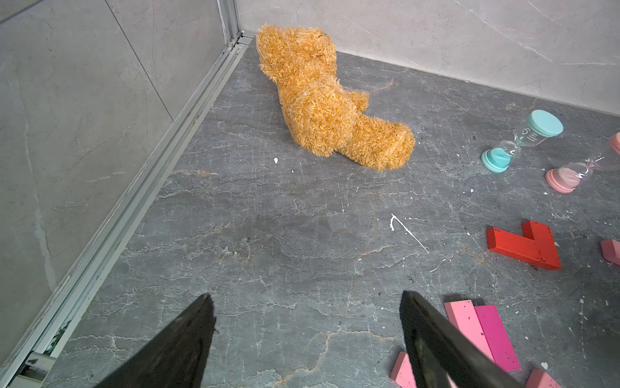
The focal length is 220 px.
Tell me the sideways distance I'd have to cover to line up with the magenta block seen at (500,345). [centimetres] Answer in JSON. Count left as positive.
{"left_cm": -21.9}
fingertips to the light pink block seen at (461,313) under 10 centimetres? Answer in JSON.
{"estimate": false}
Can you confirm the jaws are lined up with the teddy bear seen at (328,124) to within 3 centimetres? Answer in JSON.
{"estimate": false}
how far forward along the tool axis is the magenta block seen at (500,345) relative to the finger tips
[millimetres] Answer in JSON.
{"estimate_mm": 80}
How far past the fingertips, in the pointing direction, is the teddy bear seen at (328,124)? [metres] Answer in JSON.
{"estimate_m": 0.151}
